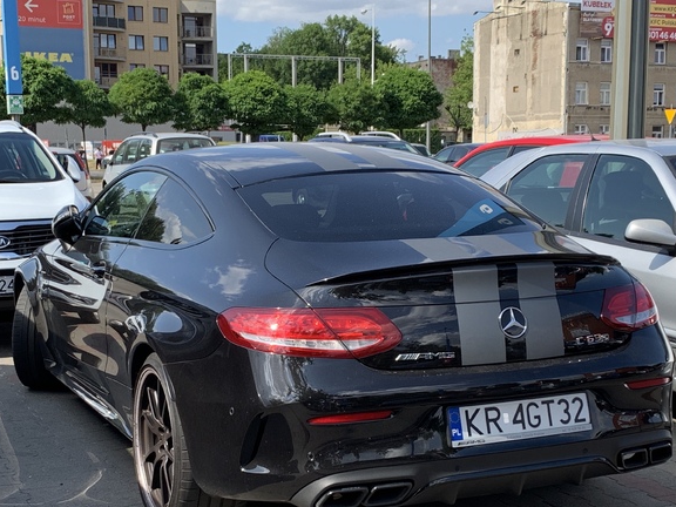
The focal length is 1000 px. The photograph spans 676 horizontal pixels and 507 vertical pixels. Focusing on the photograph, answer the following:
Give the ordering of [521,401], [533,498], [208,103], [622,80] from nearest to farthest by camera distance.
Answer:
[521,401] < [533,498] < [622,80] < [208,103]

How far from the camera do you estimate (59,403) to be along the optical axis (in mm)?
6316

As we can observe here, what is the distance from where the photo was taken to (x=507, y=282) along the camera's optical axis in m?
3.50

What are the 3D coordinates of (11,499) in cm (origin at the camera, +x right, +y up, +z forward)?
(-148, -111, 454)

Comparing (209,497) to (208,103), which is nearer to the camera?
(209,497)

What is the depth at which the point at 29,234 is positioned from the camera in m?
8.00

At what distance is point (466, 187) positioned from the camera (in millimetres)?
4571

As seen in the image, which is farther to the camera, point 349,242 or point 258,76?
point 258,76

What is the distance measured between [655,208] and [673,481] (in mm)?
1778

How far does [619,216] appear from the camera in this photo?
604cm

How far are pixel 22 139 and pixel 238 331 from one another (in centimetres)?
725

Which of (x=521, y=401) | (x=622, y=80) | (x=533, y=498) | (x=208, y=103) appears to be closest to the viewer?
(x=521, y=401)

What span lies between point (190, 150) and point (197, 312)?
1461mm

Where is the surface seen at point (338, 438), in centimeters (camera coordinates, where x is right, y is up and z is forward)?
(0, -61, 327)

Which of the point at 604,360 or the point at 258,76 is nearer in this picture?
the point at 604,360

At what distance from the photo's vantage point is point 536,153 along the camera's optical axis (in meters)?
7.01

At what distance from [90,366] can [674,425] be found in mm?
3269

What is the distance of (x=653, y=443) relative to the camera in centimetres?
364

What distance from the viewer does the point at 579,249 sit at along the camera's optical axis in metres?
3.86

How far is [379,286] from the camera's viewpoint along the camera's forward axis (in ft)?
11.2

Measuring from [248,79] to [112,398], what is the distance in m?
68.7

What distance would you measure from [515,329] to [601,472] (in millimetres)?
619

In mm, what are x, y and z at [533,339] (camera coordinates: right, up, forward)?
(683, -302, 3480)
